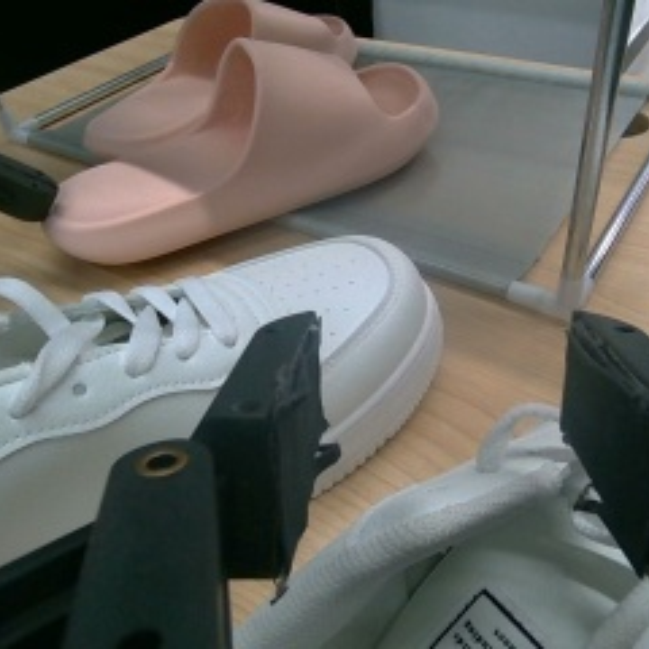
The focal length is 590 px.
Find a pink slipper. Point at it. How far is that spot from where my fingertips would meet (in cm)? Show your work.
Where the fingertips would meet: pixel (440, 358), depth ≈ 11.2 cm
Pink slipper: pixel (312, 128), depth ≈ 34.0 cm
Ahead = object depth - fingertip depth = 34.0 - 11.2 = 22.8 cm
Right of the fingertips ≈ -5.6 cm
Down from the fingertips ≈ -12.0 cm
Distance = sqrt(ahead^2 + right^2 + down^2) = sqrt(22.8^2 + (-5.6)^2 + (-12.0)^2) = 26.4 cm
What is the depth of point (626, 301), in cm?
29.4
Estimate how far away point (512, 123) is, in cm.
42.9
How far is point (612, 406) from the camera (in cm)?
8.4
